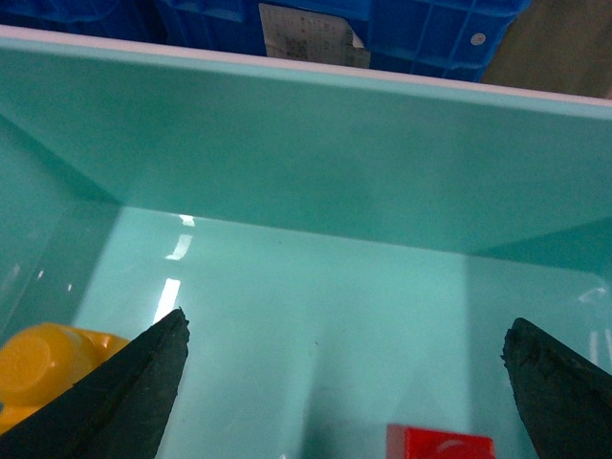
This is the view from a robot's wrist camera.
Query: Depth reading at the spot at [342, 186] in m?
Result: 0.171 metres
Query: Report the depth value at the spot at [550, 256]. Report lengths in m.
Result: 0.194 metres
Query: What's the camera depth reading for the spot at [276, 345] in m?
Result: 0.184 metres
